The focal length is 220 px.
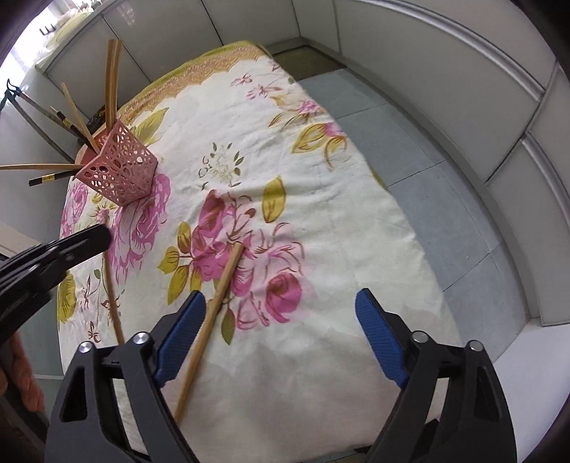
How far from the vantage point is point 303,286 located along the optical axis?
0.560ft

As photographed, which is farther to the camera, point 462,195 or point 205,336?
point 462,195

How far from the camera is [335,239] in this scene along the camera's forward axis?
178mm

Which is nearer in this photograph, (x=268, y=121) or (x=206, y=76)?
(x=268, y=121)

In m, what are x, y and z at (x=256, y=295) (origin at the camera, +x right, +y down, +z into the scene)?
(-0.020, 0.050, 0.178)

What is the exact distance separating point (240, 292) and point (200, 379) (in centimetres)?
9.5

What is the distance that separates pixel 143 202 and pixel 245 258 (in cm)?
18.5

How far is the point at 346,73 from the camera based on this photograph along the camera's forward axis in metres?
0.725

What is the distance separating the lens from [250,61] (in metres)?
0.330

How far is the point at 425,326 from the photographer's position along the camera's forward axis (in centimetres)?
13.3

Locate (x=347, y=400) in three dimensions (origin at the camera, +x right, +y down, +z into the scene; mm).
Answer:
(51, 127, 128)

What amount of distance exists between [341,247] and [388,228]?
0.044 metres

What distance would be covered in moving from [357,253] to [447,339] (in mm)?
111

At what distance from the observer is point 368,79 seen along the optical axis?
64.4 cm

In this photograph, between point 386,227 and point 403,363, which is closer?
point 403,363

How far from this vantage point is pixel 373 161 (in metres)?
0.551

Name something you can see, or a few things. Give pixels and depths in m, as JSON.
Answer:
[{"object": "pink perforated holder", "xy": [121, 175], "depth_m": 0.211}, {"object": "tiled floor", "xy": [428, 171], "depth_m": 0.501}, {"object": "held chopstick", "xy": [111, 296], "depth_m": 0.219}, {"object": "cloth-covered table", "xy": [338, 199], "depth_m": 0.189}]

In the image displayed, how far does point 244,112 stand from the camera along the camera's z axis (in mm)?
270
